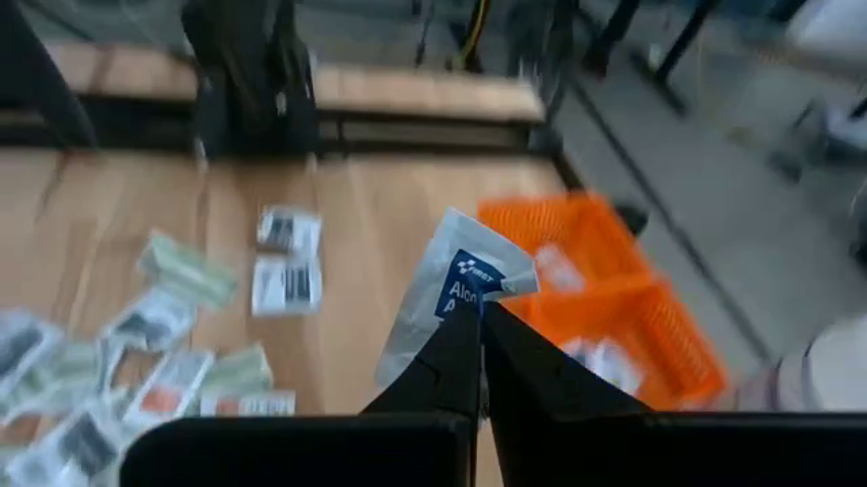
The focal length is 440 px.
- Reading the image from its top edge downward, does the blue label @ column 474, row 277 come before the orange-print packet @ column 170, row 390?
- yes
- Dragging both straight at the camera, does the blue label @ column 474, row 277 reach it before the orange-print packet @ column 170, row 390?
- yes
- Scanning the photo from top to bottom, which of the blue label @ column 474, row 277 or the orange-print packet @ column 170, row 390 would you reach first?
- the blue label
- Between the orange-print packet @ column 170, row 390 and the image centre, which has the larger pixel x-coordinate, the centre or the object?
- the centre
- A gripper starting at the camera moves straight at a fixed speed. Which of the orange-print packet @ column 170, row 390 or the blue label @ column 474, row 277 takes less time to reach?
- the blue label
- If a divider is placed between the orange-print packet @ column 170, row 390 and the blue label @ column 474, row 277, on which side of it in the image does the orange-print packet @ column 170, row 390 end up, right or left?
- left
